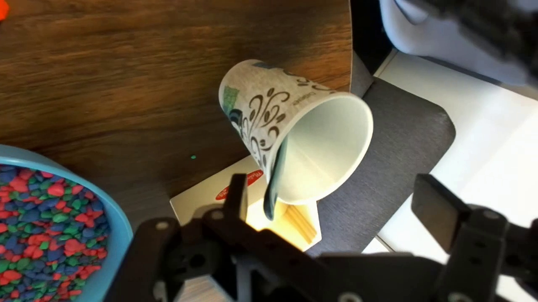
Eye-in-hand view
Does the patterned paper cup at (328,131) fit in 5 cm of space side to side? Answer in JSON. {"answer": false}
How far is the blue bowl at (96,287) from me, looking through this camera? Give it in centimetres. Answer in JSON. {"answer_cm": 24.4}
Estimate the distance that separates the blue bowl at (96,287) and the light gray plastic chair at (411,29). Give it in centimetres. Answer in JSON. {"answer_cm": 144.8}
